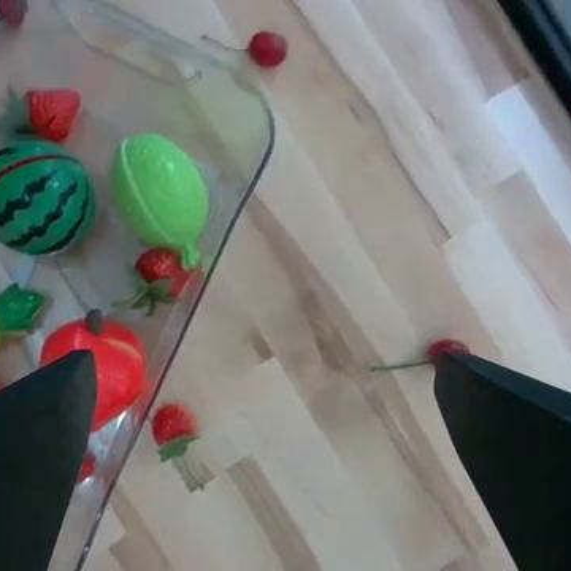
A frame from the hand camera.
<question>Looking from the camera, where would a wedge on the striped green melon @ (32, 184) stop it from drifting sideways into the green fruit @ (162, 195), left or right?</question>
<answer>right</answer>
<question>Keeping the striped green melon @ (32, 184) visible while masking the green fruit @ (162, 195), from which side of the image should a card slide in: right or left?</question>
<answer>right</answer>
